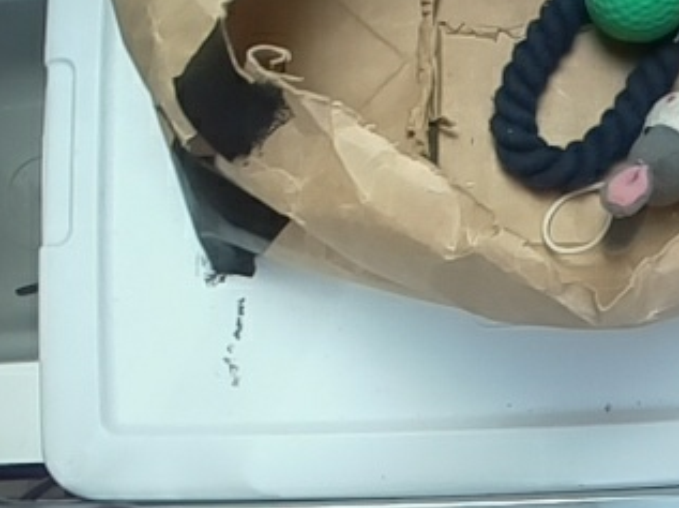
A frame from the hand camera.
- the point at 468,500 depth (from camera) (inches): 11
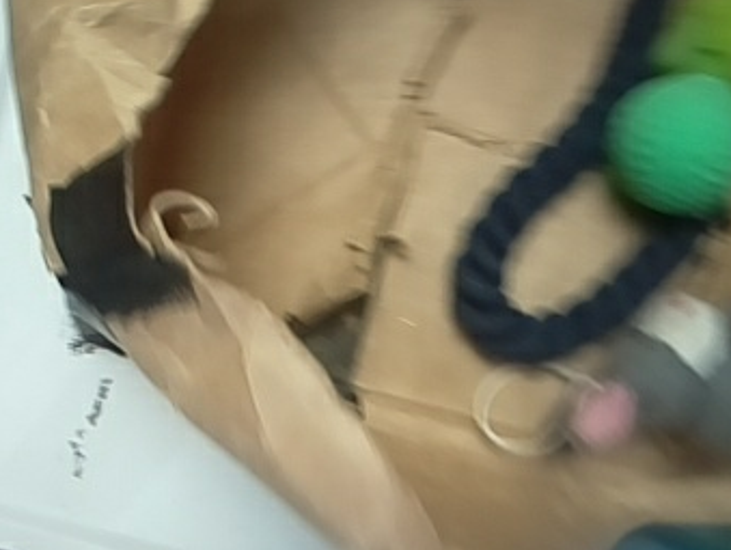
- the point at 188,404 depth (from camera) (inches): 5
